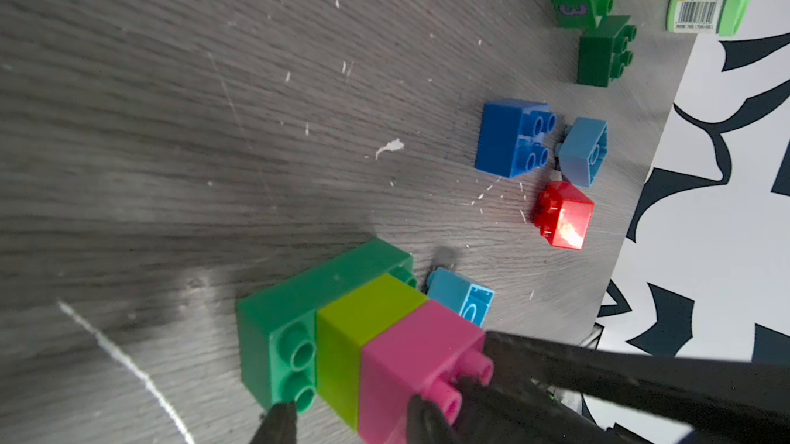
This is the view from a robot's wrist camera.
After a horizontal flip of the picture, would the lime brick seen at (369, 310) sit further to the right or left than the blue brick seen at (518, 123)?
Right.
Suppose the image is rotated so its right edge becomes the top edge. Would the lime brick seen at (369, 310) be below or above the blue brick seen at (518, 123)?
Below.
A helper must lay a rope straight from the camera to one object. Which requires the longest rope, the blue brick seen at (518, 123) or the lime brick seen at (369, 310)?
The blue brick.
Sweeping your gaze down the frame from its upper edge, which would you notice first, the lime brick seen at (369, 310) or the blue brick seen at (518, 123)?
The blue brick.
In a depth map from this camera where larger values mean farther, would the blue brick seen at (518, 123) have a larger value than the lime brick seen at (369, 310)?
Yes.
